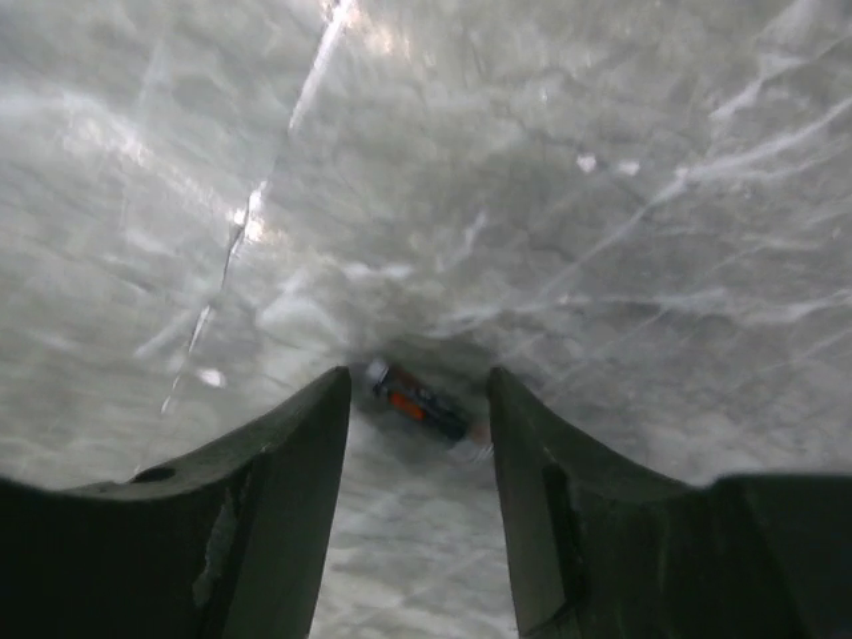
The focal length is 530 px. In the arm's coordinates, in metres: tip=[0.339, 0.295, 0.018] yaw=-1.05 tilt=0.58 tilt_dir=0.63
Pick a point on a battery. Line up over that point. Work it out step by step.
Battery: pixel (417, 398)
Where the gripper would land: (418, 377)
Offset right in the image ≈ 0.000 m
Offset up in the image ≈ -0.007 m
Image right, in the arm's axes = (cos(yaw), sin(yaw)) = (cos(-1.05), sin(-1.05)) = (0.498, -0.867)
Image up, in the arm's axes = (-sin(yaw), cos(yaw)) = (0.867, 0.498)
Move = offset right * image right + offset up * image up = 0.000 * (0.498, -0.867) + (-0.007) * (0.867, 0.498) = (-0.006, -0.003) m
New position = tip + move = (0.339, 0.295) + (-0.006, -0.003) = (0.333, 0.292) m
Distance to move = sqrt((-0.006)^2 + (-0.003)^2) = 0.007 m
Lined up to begin with (within 0.02 m)? 0.007 < 0.02, so yes
